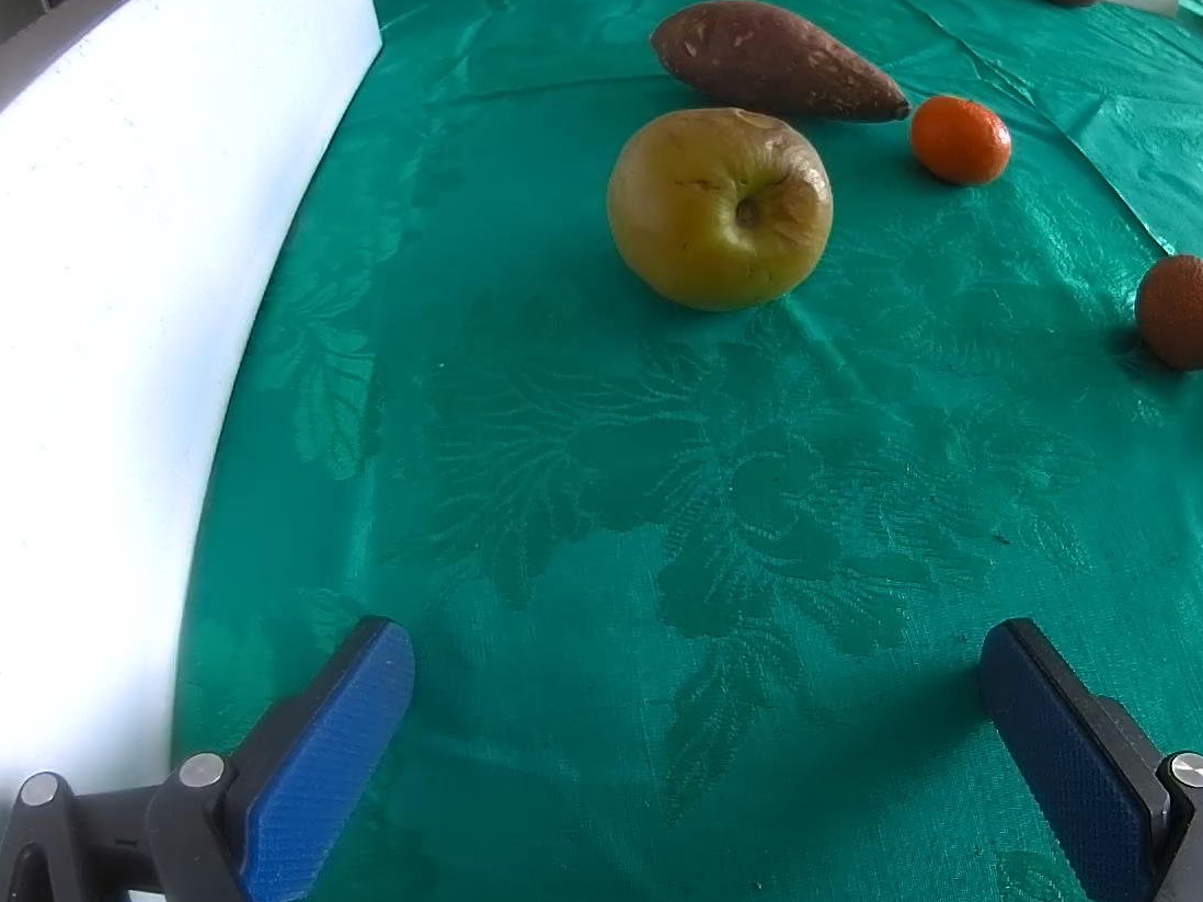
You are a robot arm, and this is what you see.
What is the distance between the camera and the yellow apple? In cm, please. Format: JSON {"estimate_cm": 13.1}
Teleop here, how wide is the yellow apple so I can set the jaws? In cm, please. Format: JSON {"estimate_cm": 4.8}
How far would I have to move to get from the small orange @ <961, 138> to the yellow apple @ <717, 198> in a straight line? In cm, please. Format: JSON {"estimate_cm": 10.2}
